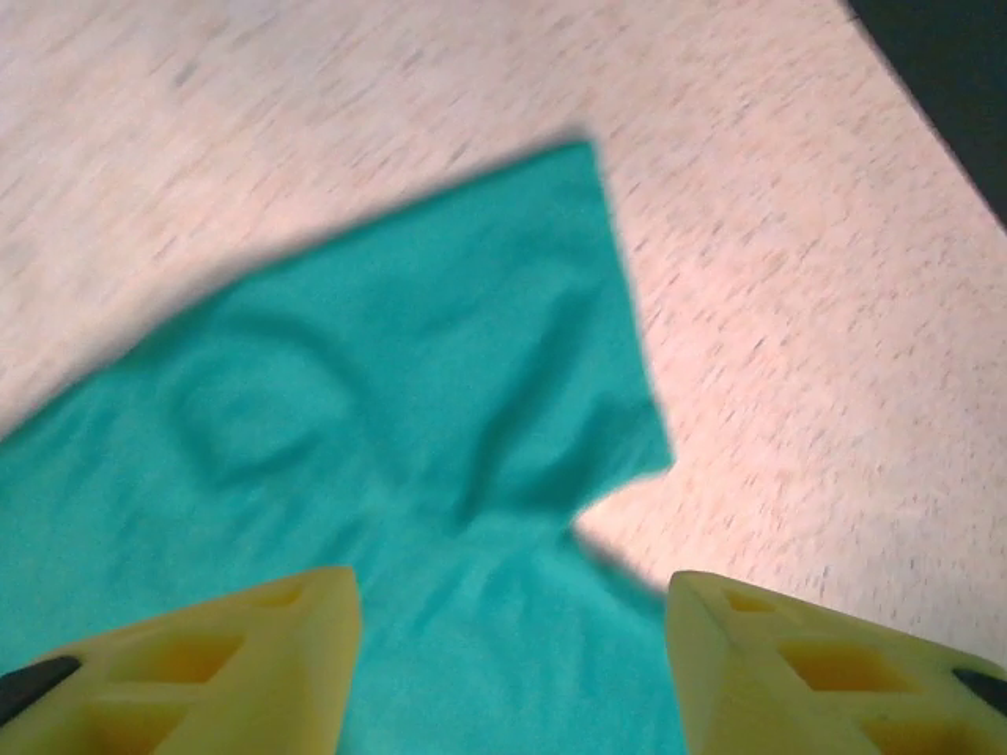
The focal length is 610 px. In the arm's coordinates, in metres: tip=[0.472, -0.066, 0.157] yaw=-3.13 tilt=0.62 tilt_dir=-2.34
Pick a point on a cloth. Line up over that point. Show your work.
Cloth: at (400, 405)
Going straight down, the gripper lands at: (335, 454)
Gap right in the picture ≈ 0.024 m
Gap up in the picture ≈ 0.017 m
Picture right, in the arm's axes = (cos(yaw), sin(yaw)) = (cos(-3.13), sin(-3.13)) = (-1.000, -0.012)
Picture up, in the arm's axes = (-sin(yaw), cos(yaw)) = (0.012, -1.000)
Move = gap right × picture right + gap up × picture up = 0.024 × (-1.000, -0.012) + 0.017 × (0.012, -1.000) = (-0.024, -0.017) m
Target = tip + move = (0.472, -0.066) + (-0.024, -0.017) = (0.448, -0.083) m
Distance to move = √((-0.024)² + (-0.017)²) = 0.029 m
Already lined up (within 0.02 m)? 0.029 ≥ 0.02, so no
